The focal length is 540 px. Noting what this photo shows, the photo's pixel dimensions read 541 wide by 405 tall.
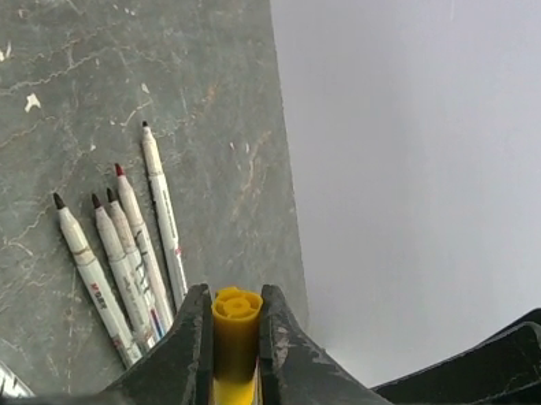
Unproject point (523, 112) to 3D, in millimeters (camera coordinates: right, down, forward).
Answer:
(308, -109, 666)

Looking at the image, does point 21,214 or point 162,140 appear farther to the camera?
point 162,140

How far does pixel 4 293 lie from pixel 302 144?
1.877 ft

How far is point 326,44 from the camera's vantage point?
0.712 metres

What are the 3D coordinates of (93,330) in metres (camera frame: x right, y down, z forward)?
(-0.086, 0.062, 0.254)

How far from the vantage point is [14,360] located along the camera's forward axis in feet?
0.660

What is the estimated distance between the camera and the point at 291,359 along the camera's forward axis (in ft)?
0.298

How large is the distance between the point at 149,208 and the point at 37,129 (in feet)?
0.337

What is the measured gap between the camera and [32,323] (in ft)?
0.701

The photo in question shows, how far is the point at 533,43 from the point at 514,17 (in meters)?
0.038

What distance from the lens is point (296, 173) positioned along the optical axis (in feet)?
2.460

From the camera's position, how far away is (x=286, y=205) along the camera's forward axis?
26.44 inches

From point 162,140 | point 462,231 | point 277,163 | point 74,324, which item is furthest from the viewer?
point 462,231

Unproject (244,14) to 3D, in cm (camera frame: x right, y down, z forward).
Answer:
(-2.8, -19.9, 57.3)

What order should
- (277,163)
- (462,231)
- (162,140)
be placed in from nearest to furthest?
(162,140) → (277,163) → (462,231)

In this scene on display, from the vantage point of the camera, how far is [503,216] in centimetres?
69.3

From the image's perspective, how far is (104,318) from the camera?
25.6 cm

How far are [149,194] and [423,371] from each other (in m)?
0.203

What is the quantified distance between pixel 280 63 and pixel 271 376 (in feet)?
2.235

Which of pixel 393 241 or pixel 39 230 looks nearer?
pixel 39 230

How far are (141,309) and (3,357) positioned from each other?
0.302ft

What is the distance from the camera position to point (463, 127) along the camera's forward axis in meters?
0.687

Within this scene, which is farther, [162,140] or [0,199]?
[162,140]
